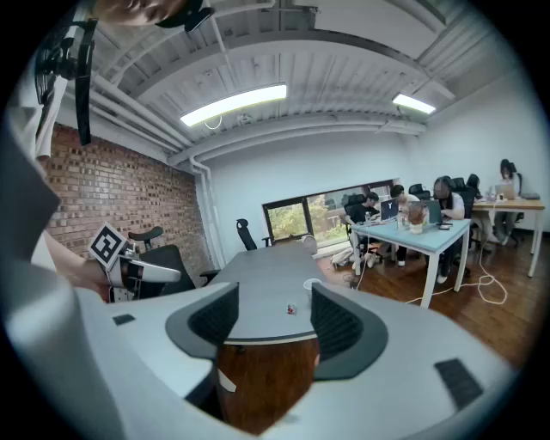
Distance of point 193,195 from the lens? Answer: 244.6 cm
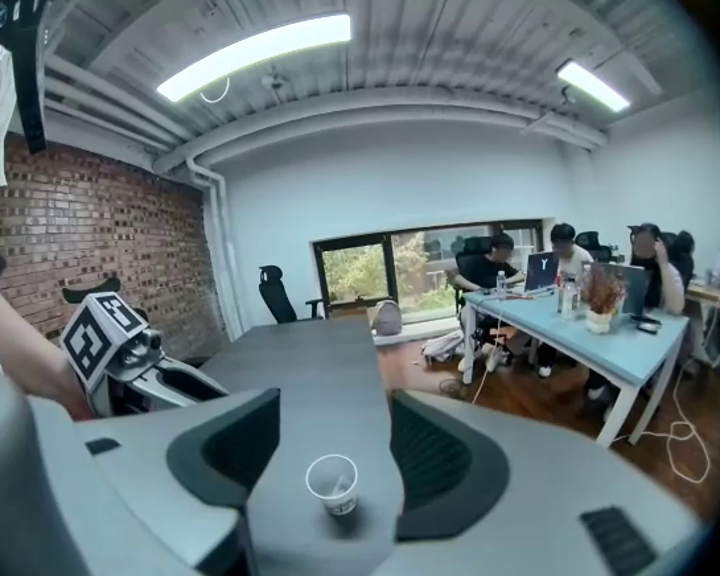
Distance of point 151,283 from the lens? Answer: 123.6 cm
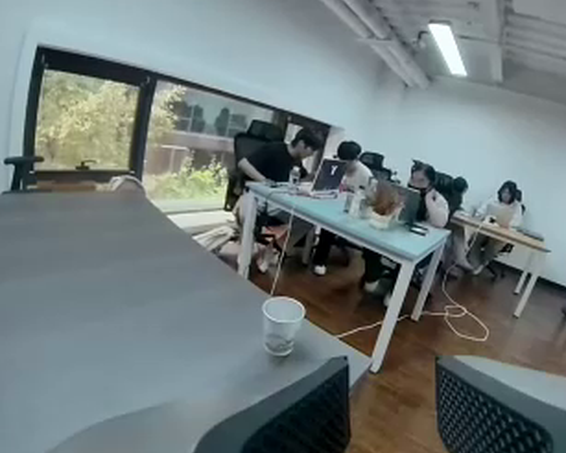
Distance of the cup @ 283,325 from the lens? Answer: 47.1 cm
